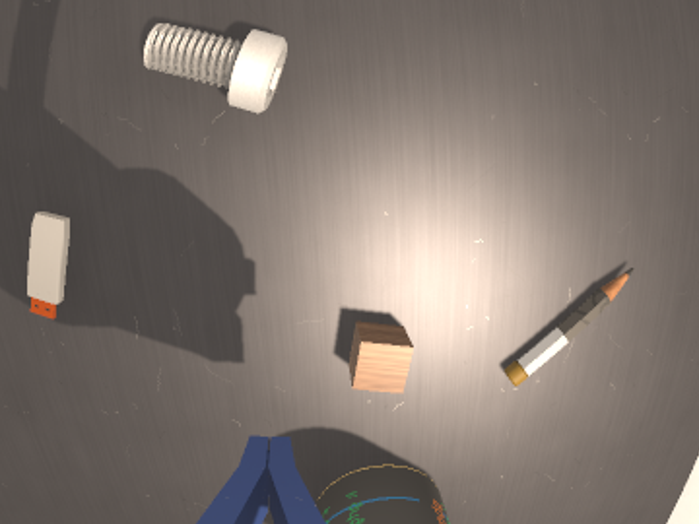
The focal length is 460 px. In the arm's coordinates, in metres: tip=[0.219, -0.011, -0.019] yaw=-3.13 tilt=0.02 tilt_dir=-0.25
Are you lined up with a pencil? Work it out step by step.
Pencil: pixel (565, 330)
Going straight down, the gripper lands at: (281, 374)
Offset right in the image ≈ 0.137 m
Offset up in the image ≈ 0.027 m
Image right, in the arm's axes = (cos(yaw), sin(yaw)) = (cos(-3.13), sin(-3.13)) = (-1.000, -0.012)
Image up, in the arm's axes = (-sin(yaw), cos(yaw)) = (0.012, -1.000)
Move = offset right · image right + offset up · image up = 0.137 · (-1.000, -0.012) + 0.027 · (0.012, -1.000) = (-0.137, -0.029) m
Target = tip + move = (0.219, -0.011) + (-0.137, -0.029) = (0.082, -0.040) m
Length of the move = √((-0.137)² + (-0.029)²) = 0.140 m
Lined up (within 0.02 m)? 0.140 ≥ 0.02, so no
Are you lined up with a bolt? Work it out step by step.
Bolt: pixel (220, 61)
Going straight down, the gripper lands at: (281, 374)
Offset right in the image ≈ -0.018 m
Offset up in the image ≈ 0.137 m
Image right, in the arm's axes = (cos(yaw), sin(yaw)) = (cos(-3.13), sin(-3.13)) = (-1.000, -0.012)
Image up, in the arm's axes = (-sin(yaw), cos(yaw)) = (0.012, -1.000)
Move = offset right · image right + offset up · image up = -0.018 · (-1.000, -0.012) + 0.137 · (0.012, -1.000) = (0.020, -0.137) m
Target = tip + move = (0.219, -0.011) + (0.020, -0.137) = (0.239, -0.148) m
Length of the move = √(0.020² + (-0.137)²) = 0.138 m
Lined up (within 0.02 m)? 0.138 ≥ 0.02, so no
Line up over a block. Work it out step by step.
Block: pixel (379, 358)
Going straight down, the gripper lands at: (281, 374)
Offset right in the image ≈ 0.042 m
Offset up in the image ≈ 0.021 m
Image right, in the arm's axes = (cos(yaw), sin(yaw)) = (cos(-3.13), sin(-3.13)) = (-1.000, -0.012)
Image up, in the arm's axes = (-sin(yaw), cos(yaw)) = (0.012, -1.000)
Move = offset right · image right + offset up · image up = 0.042 · (-1.000, -0.012) + 0.021 · (0.012, -1.000) = (-0.042, -0.022) m
Target = tip + move = (0.219, -0.011) + (-0.042, -0.022) = (0.177, -0.033) m
Length of the move = √((-0.042)² + (-0.022)²) = 0.047 m
Lined up before moving (within 0.02 m)? 0.047 ≥ 0.02, so no
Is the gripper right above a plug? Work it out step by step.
Plug: pixel (47, 262)
Going straight down, the gripper lands at: (281, 374)
Offset right in the image ≈ -0.108 m
Offset up in the image ≈ 0.058 m
Image right, in the arm's axes = (cos(yaw), sin(yaw)) = (cos(-3.13), sin(-3.13)) = (-1.000, -0.012)
Image up, in the arm's axes = (-sin(yaw), cos(yaw)) = (0.012, -1.000)
Move = offset right · image right + offset up · image up = -0.108 · (-1.000, -0.012) + 0.058 · (0.012, -1.000) = (0.109, -0.057) m
Target = tip + move = (0.219, -0.011) + (0.109, -0.057) = (0.328, -0.068) m
Length of the move = √(0.109² + (-0.057)²) = 0.123 m
Lined up (within 0.02 m)? 0.123 ≥ 0.02, so no
